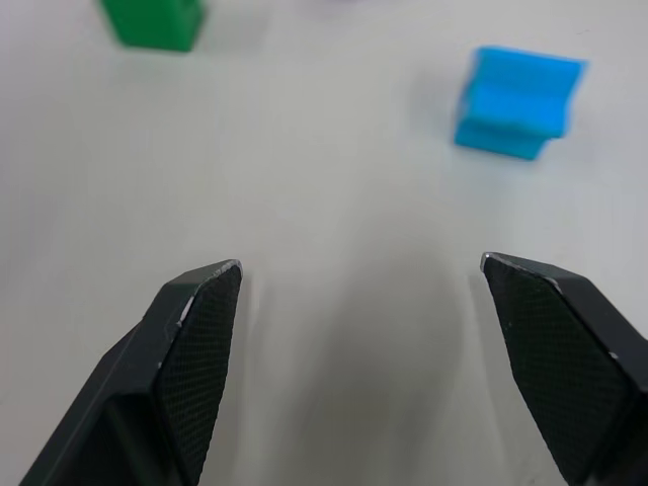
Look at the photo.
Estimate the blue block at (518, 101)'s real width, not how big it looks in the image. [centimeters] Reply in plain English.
The width across the blue block at (518, 101) works out to 3.1 centimetres.
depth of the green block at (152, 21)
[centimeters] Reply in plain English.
From the lens, the green block at (152, 21) is about 14.4 centimetres away.
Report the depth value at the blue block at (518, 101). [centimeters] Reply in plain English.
The range from the camera to the blue block at (518, 101) is 11.5 centimetres.
